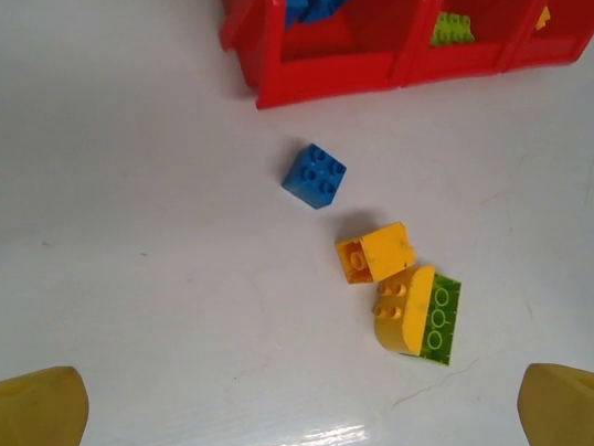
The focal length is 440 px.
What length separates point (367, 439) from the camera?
29.9 centimetres

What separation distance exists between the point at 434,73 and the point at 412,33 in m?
0.054

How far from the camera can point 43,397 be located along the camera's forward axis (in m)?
0.080

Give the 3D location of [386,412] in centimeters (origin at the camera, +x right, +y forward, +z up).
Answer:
(6.5, 31.0, -13.6)

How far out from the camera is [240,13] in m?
0.265

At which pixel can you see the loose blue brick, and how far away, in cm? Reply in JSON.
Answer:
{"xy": [315, 176], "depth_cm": 28.5}

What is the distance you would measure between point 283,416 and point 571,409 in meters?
0.224

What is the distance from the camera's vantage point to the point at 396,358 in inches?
12.60

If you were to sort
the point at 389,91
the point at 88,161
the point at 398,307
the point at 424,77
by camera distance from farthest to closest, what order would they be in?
the point at 389,91 > the point at 424,77 > the point at 398,307 > the point at 88,161

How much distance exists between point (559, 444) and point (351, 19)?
0.319m

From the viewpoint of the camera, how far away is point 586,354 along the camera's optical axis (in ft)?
1.387

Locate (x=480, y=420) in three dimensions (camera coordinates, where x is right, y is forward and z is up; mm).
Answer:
(149, 349, -160)

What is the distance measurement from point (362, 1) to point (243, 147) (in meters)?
0.144

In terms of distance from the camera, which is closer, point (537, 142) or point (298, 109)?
point (298, 109)

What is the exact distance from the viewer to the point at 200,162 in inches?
10.79

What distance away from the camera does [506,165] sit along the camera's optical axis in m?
0.409

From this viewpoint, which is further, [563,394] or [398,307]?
[398,307]

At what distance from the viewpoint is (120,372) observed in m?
0.236
